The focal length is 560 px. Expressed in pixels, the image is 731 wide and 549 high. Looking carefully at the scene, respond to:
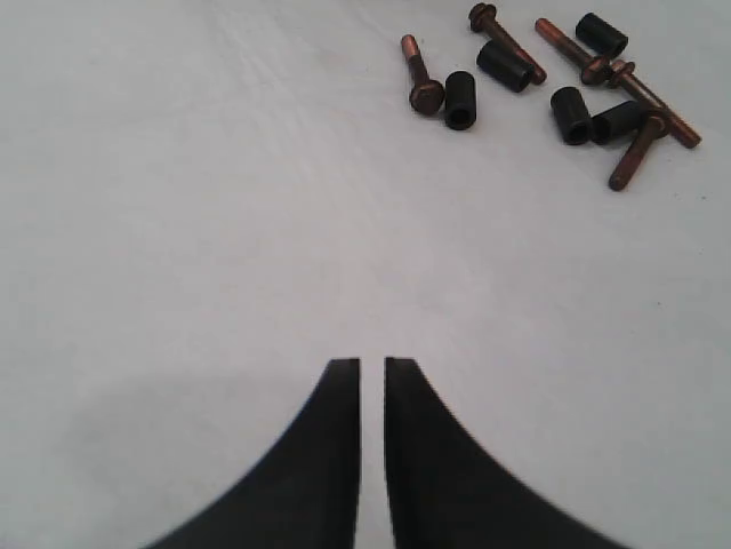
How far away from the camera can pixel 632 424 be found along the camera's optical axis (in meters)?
0.231

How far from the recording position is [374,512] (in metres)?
0.160

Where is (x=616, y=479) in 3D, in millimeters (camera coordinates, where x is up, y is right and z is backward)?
(-90, 98, -222)

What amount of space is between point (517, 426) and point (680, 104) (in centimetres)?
19.4

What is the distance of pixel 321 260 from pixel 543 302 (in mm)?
84

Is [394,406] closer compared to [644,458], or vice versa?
[394,406]

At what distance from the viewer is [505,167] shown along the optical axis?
24.4 cm

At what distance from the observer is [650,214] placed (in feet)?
0.848

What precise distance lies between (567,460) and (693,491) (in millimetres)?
55

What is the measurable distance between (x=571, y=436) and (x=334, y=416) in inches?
6.44

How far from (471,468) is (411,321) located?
0.125 meters

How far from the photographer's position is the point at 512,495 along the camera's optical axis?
6.9 centimetres

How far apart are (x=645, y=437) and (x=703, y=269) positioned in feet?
0.287

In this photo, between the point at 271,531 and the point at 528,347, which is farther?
the point at 528,347

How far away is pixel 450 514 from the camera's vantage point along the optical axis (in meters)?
0.065

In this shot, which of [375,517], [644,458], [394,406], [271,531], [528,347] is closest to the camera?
[271,531]

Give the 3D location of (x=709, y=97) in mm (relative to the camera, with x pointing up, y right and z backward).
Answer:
(81, 182, -302)

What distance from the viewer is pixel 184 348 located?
188 millimetres

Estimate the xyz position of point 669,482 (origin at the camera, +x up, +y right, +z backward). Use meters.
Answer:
(-0.092, 0.120, -0.225)

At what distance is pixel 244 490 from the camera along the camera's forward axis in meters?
0.071

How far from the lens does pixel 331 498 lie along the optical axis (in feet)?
0.226

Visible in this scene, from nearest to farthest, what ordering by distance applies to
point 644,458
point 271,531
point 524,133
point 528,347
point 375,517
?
point 271,531 < point 375,517 < point 528,347 < point 644,458 < point 524,133

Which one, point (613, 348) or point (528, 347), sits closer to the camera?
point (528, 347)
